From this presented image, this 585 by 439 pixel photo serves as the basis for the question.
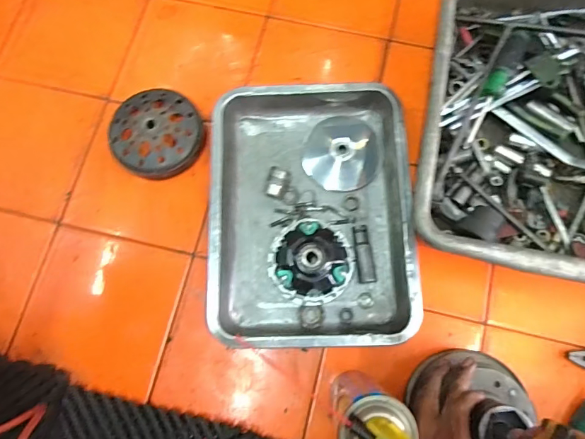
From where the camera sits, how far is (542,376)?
515 millimetres

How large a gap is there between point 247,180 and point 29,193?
321 millimetres

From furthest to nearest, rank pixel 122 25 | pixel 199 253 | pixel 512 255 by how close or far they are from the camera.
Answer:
1. pixel 122 25
2. pixel 199 253
3. pixel 512 255

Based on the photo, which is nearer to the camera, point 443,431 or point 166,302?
point 443,431

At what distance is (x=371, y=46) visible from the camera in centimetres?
65.0

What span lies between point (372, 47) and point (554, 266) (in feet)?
1.401

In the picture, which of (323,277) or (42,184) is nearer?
(323,277)

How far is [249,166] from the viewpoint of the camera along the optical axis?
597mm

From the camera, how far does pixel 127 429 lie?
20.37 inches

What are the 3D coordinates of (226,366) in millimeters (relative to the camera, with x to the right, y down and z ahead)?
(-87, 195, 548)

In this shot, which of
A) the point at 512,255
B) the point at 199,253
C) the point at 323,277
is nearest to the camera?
the point at 512,255

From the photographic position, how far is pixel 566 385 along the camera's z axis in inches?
20.03

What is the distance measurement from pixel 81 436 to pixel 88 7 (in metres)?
0.664

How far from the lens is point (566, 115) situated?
57.9cm

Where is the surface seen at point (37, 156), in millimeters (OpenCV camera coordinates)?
(-381, -94, 630)

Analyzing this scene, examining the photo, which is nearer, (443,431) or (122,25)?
(443,431)

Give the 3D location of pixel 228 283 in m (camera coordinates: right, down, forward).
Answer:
(-0.083, 0.085, 0.546)

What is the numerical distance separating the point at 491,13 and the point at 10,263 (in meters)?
0.809

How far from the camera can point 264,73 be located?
639 millimetres

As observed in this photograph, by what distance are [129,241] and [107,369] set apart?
0.171 metres

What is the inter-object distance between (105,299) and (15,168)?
0.241m

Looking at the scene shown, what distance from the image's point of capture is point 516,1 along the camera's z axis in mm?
614

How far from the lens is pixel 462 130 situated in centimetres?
55.7
